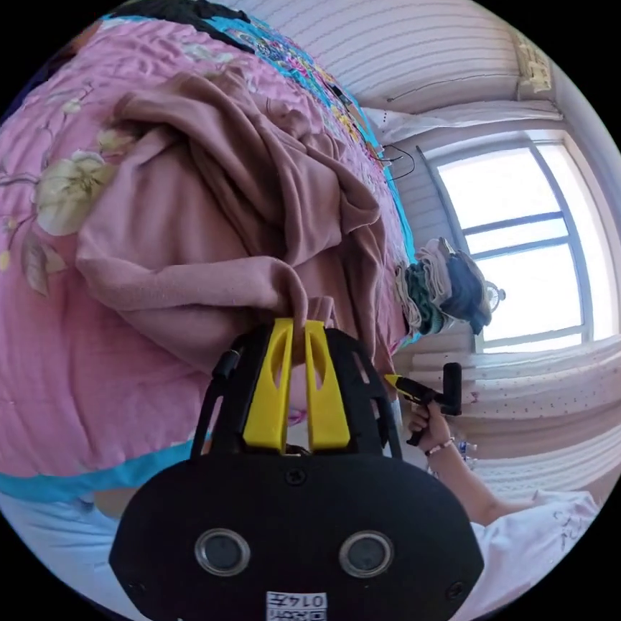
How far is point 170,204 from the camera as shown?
0.137 meters

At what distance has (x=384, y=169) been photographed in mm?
1004

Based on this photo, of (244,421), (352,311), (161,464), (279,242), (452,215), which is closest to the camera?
(244,421)

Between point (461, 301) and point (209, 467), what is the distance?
726 mm

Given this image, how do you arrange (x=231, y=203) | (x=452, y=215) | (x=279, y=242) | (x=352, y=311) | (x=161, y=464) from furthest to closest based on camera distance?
(x=452, y=215)
(x=352, y=311)
(x=279, y=242)
(x=231, y=203)
(x=161, y=464)

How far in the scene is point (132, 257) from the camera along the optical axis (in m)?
0.112

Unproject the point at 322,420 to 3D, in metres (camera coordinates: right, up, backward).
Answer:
(0.005, -0.039, -0.065)

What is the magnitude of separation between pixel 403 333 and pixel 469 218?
1.641 m

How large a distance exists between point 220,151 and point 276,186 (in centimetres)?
6.5

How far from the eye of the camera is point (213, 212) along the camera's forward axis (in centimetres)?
17.0

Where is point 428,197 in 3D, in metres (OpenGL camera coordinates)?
(1.059, 1.021, -1.474)

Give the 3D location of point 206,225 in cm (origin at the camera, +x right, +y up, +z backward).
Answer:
(-9.7, 8.1, -16.5)

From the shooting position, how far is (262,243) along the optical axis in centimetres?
19.5

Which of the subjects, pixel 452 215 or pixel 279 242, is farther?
pixel 452 215

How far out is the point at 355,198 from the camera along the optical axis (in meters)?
0.249

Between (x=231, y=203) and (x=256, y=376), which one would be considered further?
(x=231, y=203)

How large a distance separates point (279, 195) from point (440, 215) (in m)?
1.848

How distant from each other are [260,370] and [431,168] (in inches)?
87.83

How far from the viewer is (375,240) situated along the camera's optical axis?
0.900ft

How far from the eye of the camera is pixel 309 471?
0.045m

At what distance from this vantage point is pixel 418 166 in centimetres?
147.6

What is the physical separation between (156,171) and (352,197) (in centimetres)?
23.5

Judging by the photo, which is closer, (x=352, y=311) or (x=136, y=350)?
(x=136, y=350)
